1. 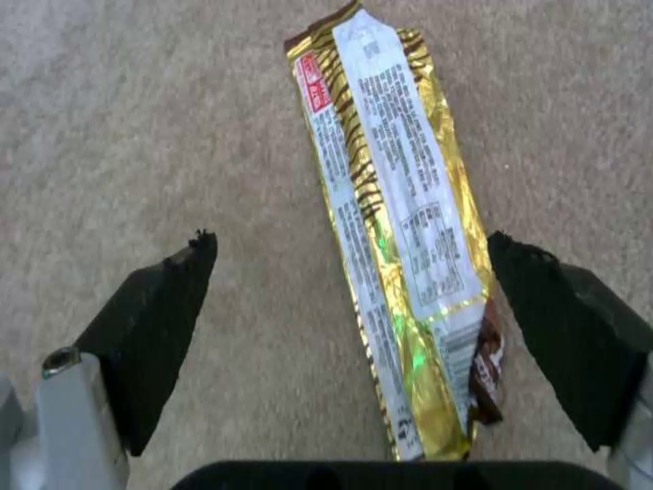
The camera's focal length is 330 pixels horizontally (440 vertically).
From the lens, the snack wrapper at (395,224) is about 17 cm away.
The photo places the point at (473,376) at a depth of 15 cm.
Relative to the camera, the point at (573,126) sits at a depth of 17 cm.
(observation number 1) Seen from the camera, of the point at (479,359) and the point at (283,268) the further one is the point at (283,268).
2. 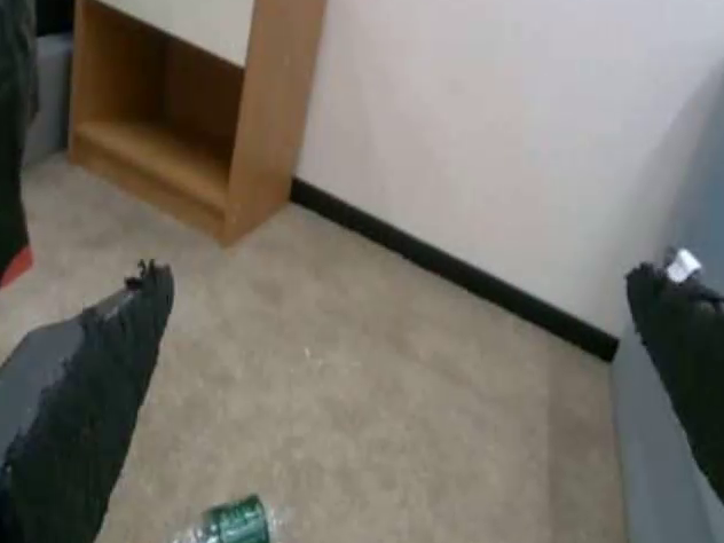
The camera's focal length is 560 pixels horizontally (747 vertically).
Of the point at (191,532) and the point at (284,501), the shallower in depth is the point at (191,532).
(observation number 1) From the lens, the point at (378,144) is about 18 cm away.
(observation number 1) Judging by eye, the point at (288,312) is 18 cm from the camera.
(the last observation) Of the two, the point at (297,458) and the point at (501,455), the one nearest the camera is the point at (297,458).
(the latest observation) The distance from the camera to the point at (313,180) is 138 cm.
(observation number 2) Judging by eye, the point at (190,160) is 122 cm from the camera.
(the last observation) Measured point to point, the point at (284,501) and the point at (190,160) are 72 cm apart.
